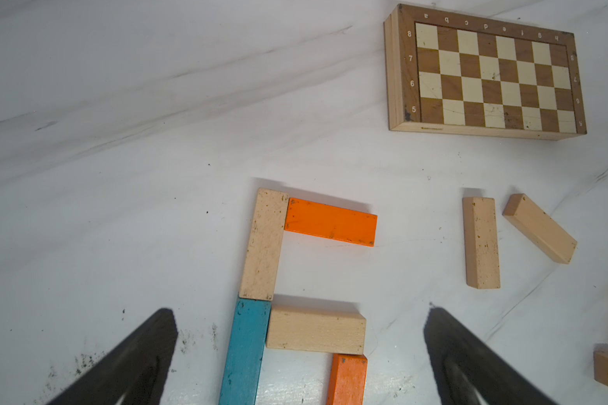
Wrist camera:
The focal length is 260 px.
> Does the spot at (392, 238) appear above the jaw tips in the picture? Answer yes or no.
Yes.
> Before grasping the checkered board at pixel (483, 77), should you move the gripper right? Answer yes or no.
Yes
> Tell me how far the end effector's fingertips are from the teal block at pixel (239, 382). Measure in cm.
My estimate: 16.8 centimeters.
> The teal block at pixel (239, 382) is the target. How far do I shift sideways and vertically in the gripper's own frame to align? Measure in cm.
To center the teal block at pixel (239, 382) on the tool axis, the gripper moves 5.1 centimeters left and 14.9 centimeters down.
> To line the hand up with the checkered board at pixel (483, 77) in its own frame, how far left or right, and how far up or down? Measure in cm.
Aligning the claw with the checkered board at pixel (483, 77) in the tool frame takes 19.8 centimeters right and 4.9 centimeters up.
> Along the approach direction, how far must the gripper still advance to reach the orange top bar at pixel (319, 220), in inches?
Looks like 5.5 inches.
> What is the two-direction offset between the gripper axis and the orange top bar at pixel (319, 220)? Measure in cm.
To line the gripper up with the orange top bar at pixel (319, 220) in its own frame, it should move 1.6 centimeters right and 5.7 centimeters down.
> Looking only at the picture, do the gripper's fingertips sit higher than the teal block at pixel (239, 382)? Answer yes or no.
Yes.
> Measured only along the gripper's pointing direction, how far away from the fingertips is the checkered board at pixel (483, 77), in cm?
23.8 centimeters along the approach axis.
